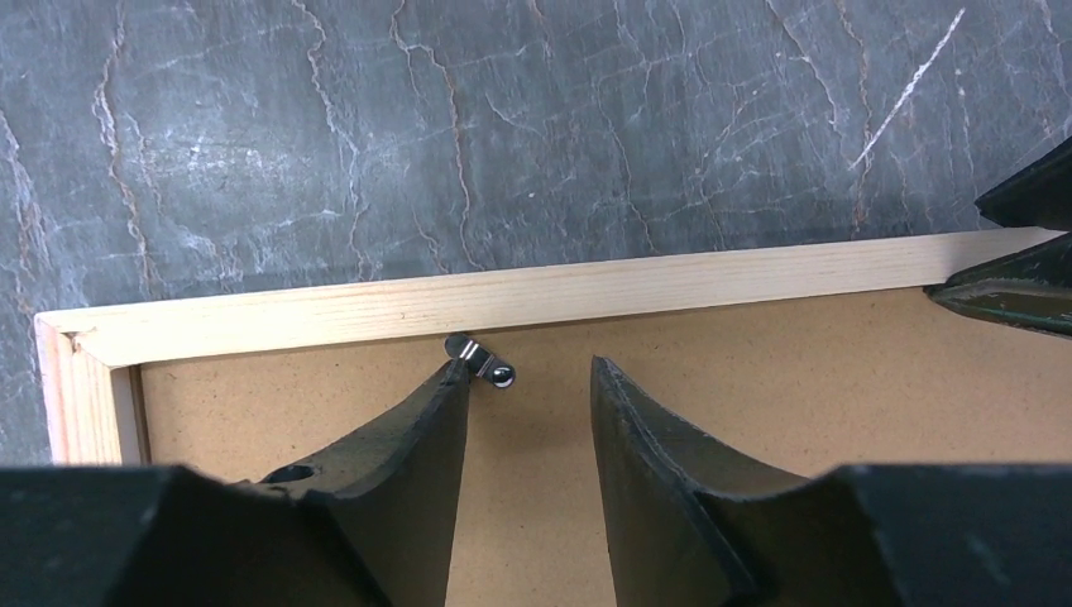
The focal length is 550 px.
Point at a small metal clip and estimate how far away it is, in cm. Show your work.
Pixel: (484, 362)
Endpoints: (445, 338), (511, 382)
Size in pixels = sqrt((511 - 445)^2 + (382 - 338)^2) = 79 px
True size ≈ 2.4 cm
Distance = focal length * true size / size in pixels = 550 * 2.4 / 79 = 16.7 cm
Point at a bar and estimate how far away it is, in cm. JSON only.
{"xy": [505, 297], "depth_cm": 15.5}
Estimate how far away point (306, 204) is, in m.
0.156
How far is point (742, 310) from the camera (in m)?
0.171
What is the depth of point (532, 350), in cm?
16.4
